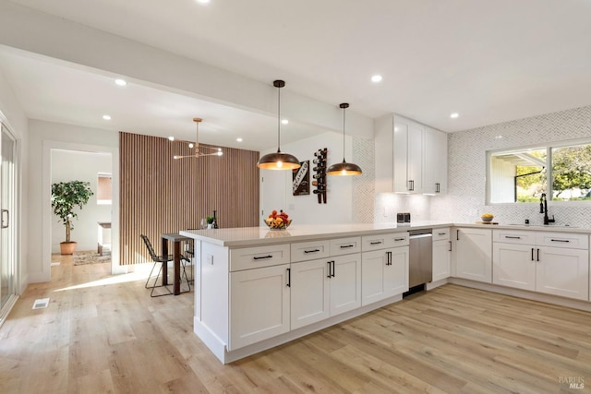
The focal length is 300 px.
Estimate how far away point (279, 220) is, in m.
3.14
